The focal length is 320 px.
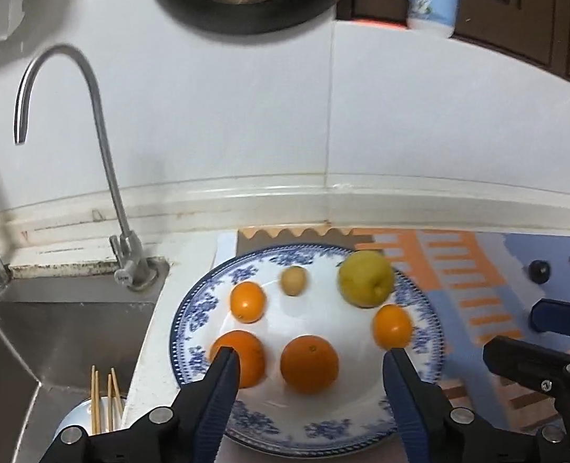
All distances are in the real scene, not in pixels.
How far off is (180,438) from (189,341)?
0.585 ft

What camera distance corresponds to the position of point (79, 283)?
343 millimetres

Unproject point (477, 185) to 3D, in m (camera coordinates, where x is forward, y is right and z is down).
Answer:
(0.394, 0.267, -0.072)

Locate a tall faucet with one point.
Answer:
[104,167]

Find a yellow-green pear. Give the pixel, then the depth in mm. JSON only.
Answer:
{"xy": [366, 278], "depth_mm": 255}

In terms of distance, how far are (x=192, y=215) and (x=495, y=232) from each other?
0.419 metres

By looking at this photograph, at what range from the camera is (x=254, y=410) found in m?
0.188

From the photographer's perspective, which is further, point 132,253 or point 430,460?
point 132,253

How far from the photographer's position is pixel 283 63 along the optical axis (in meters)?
0.319

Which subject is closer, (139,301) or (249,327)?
(249,327)

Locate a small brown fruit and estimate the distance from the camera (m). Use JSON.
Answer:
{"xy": [293, 279], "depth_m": 0.283}

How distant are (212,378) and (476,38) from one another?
0.506m

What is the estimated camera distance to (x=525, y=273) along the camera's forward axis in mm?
311

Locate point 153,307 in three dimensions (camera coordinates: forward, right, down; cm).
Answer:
(30.9, -13.8, 7.5)

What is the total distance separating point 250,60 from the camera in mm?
316

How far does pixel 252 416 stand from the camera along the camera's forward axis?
0.182 metres

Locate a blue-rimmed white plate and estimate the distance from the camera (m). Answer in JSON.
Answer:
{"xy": [315, 432], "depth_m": 0.171}

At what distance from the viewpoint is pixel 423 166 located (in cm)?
38.3

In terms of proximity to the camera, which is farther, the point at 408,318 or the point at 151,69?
the point at 151,69

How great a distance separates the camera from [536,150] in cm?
35.9

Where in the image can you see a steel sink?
(0, 362)

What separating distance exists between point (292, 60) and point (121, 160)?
23.7 centimetres
